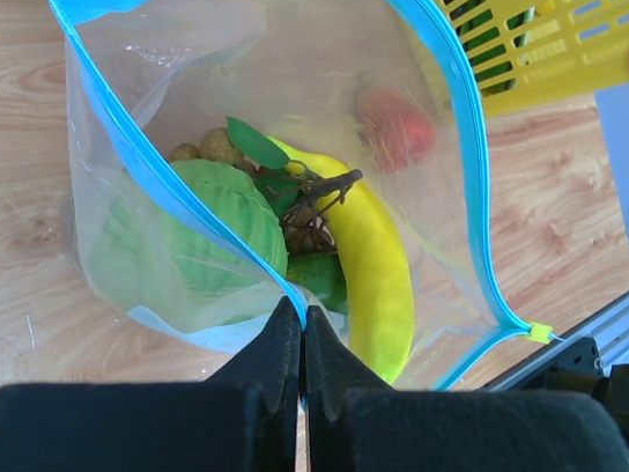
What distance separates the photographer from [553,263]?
0.564 m

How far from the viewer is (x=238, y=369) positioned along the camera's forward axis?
88 millimetres

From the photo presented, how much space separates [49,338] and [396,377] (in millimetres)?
238

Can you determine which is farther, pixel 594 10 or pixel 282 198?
pixel 594 10

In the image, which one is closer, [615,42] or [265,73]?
[615,42]

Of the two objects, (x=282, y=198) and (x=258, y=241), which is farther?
(x=282, y=198)

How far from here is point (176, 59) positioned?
13.90 inches

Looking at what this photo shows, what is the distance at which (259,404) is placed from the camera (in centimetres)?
4.0

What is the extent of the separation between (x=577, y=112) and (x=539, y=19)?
0.326 m

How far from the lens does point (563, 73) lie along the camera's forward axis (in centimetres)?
35.1

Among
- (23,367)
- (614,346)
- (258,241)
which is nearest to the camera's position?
(258,241)

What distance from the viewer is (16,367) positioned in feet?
0.943

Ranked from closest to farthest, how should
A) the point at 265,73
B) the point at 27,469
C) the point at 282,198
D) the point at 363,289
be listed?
the point at 27,469
the point at 363,289
the point at 282,198
the point at 265,73

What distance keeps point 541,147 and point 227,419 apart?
624mm

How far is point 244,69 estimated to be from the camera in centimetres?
37.7

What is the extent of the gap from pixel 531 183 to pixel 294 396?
547mm

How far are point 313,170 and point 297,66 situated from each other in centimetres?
15.7

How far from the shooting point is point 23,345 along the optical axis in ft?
0.953

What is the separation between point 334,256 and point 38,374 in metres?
0.215

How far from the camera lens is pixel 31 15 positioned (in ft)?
1.028

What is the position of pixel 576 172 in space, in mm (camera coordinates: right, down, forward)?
(345, -83, 603)

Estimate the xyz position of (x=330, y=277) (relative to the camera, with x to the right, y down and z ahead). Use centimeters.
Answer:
(0.9, 2.3, 25.1)

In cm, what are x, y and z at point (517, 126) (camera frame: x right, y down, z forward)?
(24.4, -13.1, 55.2)
